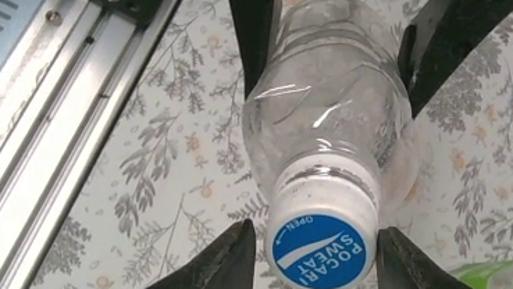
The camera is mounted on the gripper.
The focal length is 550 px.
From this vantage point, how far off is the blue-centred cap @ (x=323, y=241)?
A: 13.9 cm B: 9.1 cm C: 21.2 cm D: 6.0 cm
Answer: A
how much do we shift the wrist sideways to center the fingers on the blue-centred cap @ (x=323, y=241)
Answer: right by 0.3 cm
